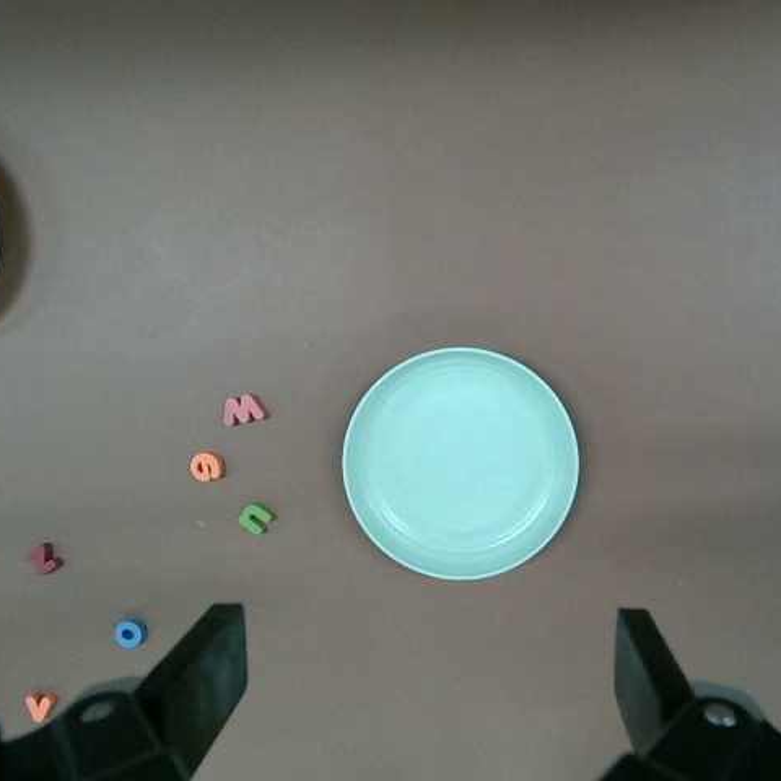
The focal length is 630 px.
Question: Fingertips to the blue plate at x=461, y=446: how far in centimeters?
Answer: 38.4

